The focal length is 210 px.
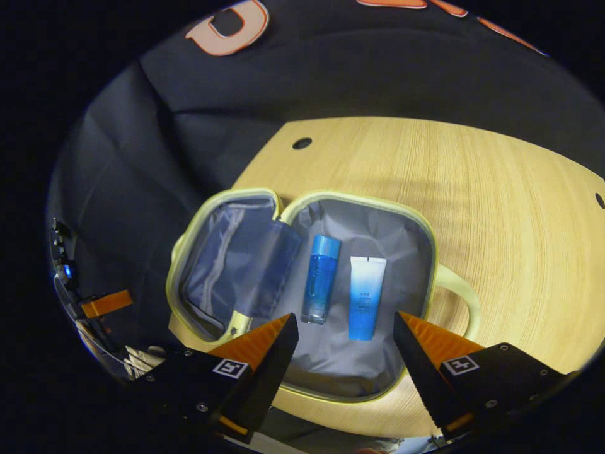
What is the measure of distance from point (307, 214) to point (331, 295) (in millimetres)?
139

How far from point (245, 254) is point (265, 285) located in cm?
10.1

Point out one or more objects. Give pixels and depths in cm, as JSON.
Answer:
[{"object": "yellow-trimmed suitcase", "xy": [430, 253], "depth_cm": 18.8}, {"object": "light wood-grain table", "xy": [503, 208], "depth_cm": 21.3}]

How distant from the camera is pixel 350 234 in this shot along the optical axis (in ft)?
0.957

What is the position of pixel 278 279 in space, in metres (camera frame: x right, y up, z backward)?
(-0.035, -0.081, -0.272)

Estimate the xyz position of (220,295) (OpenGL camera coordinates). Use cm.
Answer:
(-14.4, -12.7, -30.7)

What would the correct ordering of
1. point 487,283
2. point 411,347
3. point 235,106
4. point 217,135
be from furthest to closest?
point 217,135 > point 235,106 > point 487,283 > point 411,347

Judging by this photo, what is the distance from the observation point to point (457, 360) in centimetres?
5.0

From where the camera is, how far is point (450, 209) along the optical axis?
0.260 m

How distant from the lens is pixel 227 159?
25.19 inches

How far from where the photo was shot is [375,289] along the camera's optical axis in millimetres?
228

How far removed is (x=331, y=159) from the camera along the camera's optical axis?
0.421 metres

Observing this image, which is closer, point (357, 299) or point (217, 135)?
point (357, 299)

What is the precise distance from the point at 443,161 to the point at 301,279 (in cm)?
36.0

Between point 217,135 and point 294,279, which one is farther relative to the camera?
point 217,135

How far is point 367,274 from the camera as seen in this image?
24.5 cm

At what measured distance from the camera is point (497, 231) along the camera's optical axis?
206mm

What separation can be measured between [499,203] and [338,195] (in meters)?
0.287
